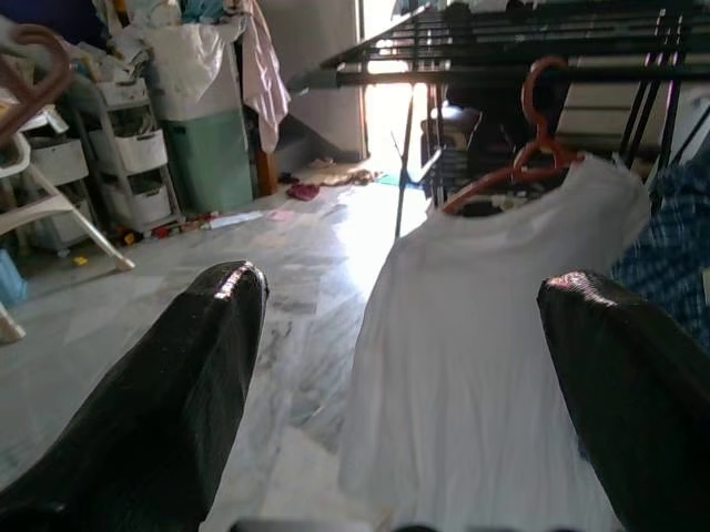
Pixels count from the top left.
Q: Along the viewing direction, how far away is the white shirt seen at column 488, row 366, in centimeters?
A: 54.1 cm.
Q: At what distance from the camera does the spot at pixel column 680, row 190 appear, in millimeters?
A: 430 mm.
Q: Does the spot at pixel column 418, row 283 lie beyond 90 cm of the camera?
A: No.
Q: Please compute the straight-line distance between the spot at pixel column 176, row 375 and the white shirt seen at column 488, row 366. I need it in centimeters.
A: 52.4 cm.
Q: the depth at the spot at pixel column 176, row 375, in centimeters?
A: 6.2 cm.
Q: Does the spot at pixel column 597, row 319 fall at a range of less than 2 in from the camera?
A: No.
